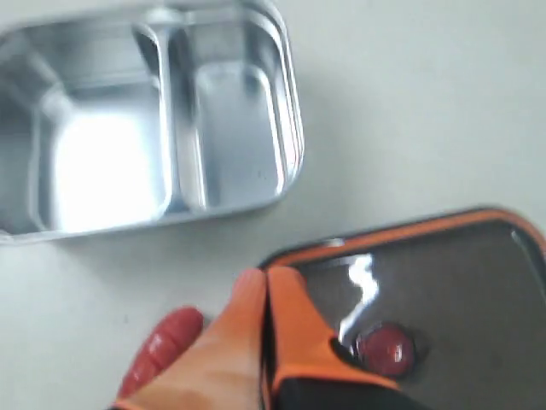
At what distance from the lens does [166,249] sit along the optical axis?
0.32 metres

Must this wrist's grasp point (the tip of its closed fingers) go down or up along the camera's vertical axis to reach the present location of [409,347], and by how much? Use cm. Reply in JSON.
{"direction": "down", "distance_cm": 7.4}

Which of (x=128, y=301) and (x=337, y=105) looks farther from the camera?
(x=337, y=105)

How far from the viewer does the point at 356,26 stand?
0.37 metres

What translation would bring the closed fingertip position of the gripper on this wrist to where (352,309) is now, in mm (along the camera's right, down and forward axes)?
(59, 56, 182)

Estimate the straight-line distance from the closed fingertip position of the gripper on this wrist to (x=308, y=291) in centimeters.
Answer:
19.2

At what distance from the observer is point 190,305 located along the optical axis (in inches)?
12.06

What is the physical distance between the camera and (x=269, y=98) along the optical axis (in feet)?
1.16

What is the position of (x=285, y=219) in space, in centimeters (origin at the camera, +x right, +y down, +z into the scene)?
(1.1, 2.5, 32.4)

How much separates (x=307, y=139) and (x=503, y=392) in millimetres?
224

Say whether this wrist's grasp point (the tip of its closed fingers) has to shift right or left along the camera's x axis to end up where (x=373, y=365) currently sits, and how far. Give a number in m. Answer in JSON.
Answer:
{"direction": "right", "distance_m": 0.067}

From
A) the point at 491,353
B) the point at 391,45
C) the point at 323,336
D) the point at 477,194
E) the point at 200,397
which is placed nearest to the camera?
the point at 200,397

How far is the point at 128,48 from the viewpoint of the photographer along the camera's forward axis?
31.5cm

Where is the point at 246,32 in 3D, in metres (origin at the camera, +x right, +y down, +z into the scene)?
(-0.018, -0.114, 0.311)

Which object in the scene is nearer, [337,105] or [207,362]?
[207,362]

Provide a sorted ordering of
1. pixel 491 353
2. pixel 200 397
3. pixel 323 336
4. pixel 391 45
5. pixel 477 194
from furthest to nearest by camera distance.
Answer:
pixel 391 45 > pixel 477 194 > pixel 491 353 > pixel 323 336 > pixel 200 397

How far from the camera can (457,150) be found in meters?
0.34

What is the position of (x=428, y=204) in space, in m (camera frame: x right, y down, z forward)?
(0.121, 0.014, 0.325)

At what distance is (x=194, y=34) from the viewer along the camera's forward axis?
31.6cm

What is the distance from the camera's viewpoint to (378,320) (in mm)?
299

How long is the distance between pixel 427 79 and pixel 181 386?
1.140 feet

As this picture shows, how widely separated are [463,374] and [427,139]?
0.569 feet

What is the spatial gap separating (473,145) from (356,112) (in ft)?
0.32

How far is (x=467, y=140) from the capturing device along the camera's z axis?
0.34 m

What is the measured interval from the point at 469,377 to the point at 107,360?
248 millimetres

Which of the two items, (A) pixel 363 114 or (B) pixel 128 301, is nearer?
(B) pixel 128 301

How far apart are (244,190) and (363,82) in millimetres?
137
